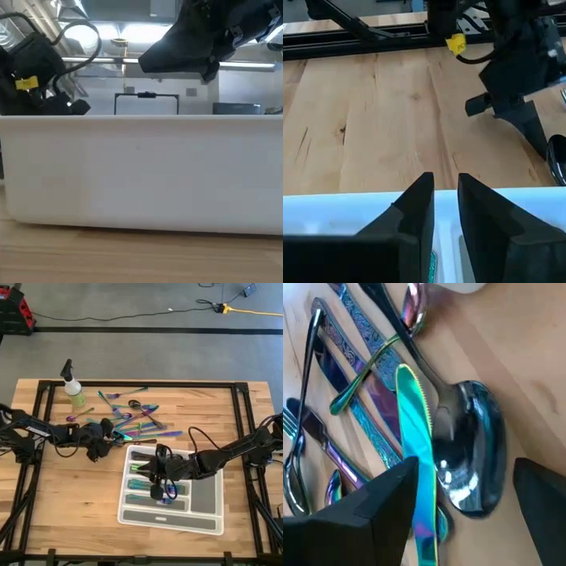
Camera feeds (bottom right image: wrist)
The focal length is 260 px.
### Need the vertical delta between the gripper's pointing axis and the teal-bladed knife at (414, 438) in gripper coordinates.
up 0.3 cm

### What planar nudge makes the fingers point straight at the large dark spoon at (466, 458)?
left 0.2 cm, up 1.0 cm

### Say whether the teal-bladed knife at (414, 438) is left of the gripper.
yes

